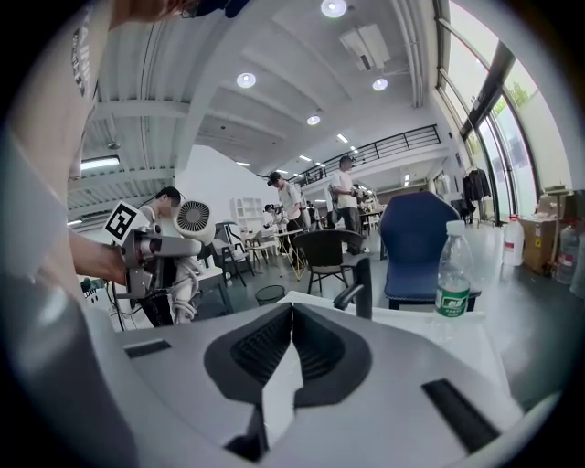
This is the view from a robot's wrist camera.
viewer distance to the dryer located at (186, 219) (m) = 0.20
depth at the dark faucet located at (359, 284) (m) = 0.27
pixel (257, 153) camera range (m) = 7.47
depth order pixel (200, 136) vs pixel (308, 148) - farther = pixel (308, 148)
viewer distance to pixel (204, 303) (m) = 1.21
